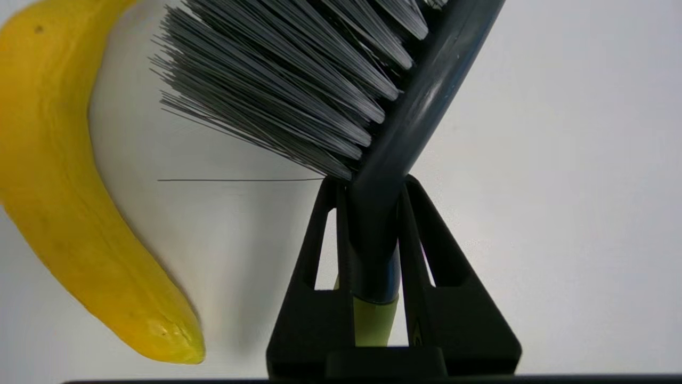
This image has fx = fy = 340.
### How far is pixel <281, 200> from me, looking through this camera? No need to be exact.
roughly 8 inches

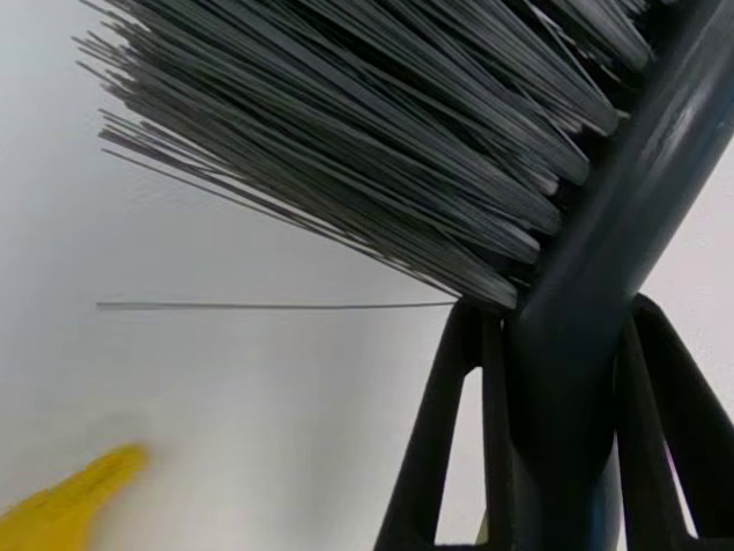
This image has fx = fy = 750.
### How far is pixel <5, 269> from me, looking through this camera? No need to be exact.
roughly 12 inches

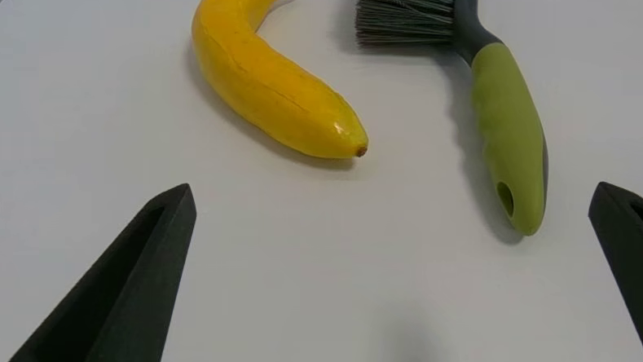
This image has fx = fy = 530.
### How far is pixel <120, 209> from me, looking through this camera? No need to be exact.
roughly 10 inches

